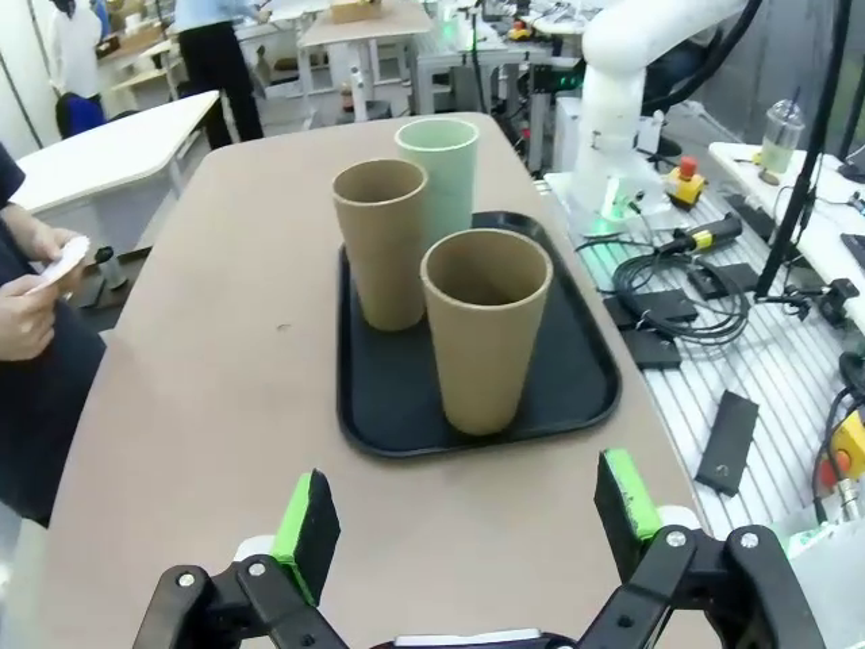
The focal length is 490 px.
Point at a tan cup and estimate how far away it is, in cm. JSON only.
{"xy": [484, 277], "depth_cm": 37.3}
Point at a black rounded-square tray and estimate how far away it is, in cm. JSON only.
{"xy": [388, 399], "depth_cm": 44.8}
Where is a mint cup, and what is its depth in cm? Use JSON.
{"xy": [446, 161], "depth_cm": 46.1}
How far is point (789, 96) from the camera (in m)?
2.314
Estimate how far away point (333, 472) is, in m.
0.398
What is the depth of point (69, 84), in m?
2.636
